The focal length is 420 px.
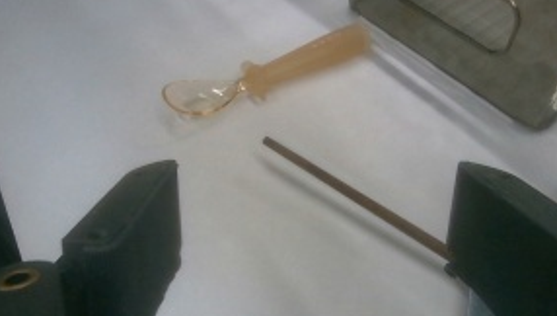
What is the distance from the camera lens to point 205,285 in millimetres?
188

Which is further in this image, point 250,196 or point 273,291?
point 250,196

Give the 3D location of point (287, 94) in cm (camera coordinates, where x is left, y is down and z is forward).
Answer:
(-0.5, -3.7, 25.1)

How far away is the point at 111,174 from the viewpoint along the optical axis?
227 millimetres

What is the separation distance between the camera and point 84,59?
0.283 m

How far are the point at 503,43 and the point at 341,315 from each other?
150 millimetres

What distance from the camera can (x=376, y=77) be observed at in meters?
0.255

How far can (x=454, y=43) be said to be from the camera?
0.756 ft

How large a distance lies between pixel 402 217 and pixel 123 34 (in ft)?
0.735

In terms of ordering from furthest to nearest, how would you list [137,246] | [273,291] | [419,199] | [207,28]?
[207,28]
[419,199]
[273,291]
[137,246]

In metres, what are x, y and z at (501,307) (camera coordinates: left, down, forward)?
(-0.044, 0.030, 0.084)

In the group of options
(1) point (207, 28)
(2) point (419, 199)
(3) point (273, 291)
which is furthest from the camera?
(1) point (207, 28)

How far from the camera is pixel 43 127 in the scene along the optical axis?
0.250 m

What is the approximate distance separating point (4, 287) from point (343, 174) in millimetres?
171

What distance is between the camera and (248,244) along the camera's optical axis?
7.77 inches

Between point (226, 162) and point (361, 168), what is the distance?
70mm

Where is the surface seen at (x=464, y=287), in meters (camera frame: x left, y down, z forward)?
(-0.079, 0.055, 0.179)

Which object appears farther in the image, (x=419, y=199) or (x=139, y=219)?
(x=419, y=199)

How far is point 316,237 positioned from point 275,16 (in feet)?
0.552

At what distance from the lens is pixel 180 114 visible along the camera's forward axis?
248mm

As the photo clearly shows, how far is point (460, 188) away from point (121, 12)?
0.947 feet

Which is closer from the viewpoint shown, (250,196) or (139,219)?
(139,219)

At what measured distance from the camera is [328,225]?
200mm
